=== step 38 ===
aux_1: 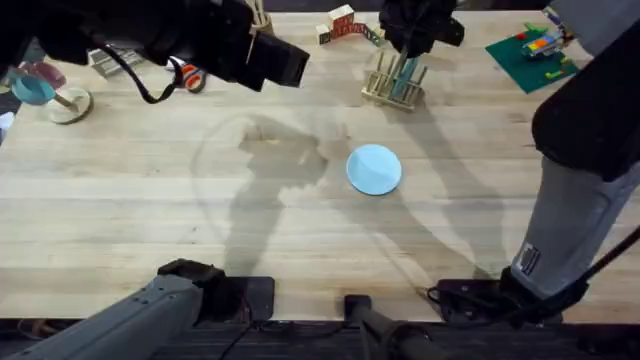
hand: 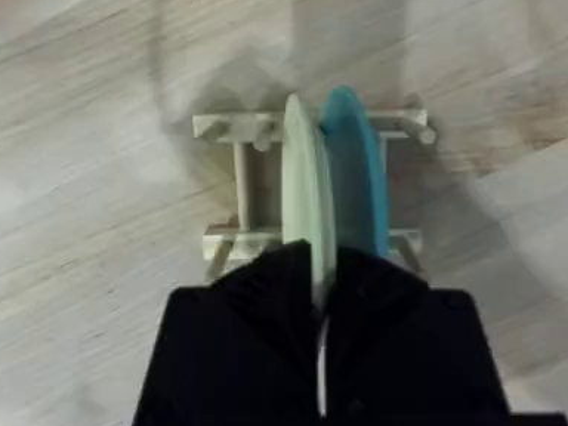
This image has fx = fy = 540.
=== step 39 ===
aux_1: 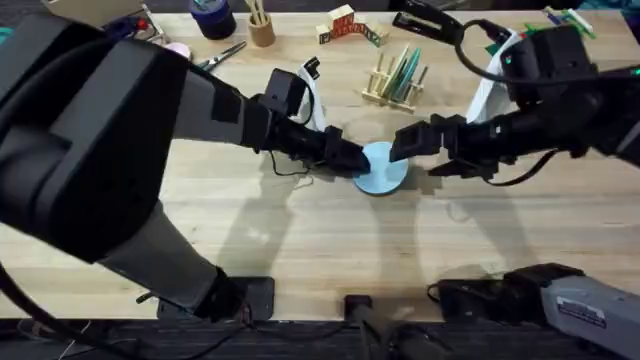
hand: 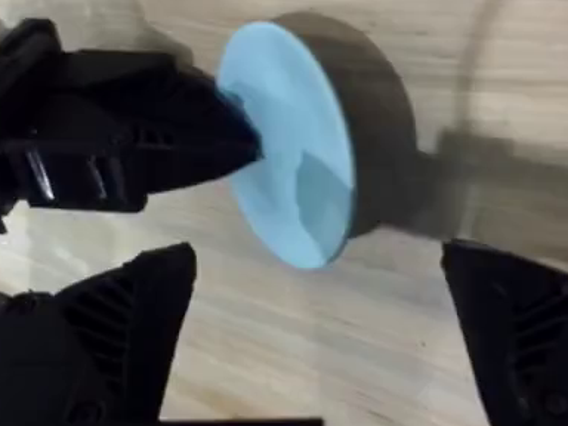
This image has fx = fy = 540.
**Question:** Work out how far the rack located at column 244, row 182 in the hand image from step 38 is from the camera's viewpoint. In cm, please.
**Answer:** 30.7

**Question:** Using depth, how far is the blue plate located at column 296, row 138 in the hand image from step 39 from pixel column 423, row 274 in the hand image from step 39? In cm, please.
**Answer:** 9.2

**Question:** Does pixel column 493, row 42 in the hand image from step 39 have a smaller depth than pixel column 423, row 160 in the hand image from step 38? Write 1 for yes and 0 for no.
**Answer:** 1

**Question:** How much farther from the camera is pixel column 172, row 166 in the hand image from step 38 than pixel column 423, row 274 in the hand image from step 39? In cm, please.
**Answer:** 5.4

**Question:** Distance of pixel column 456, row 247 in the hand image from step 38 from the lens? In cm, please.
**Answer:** 32.3

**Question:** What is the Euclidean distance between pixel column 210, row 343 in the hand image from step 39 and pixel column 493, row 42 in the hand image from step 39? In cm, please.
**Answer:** 28.1

